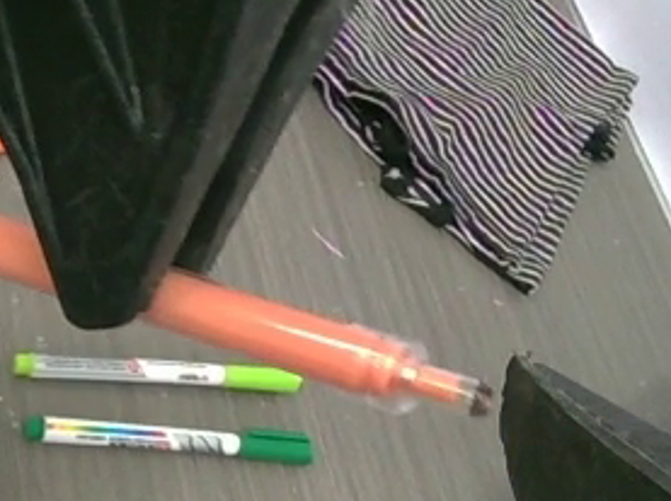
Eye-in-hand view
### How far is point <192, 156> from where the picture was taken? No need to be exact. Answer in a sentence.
The camera is 136 mm from point <192, 156>.

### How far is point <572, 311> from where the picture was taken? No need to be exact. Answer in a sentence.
The camera is 635 mm from point <572, 311>.

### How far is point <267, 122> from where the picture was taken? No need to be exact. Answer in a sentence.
The camera is 152 mm from point <267, 122>.

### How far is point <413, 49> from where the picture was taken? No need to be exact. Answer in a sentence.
The camera is 655 mm from point <413, 49>.

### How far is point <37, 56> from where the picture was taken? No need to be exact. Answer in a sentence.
The camera is 142 mm from point <37, 56>.

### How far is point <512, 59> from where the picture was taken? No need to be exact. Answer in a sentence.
The camera is 718 mm from point <512, 59>.

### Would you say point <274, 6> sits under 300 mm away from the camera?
Yes

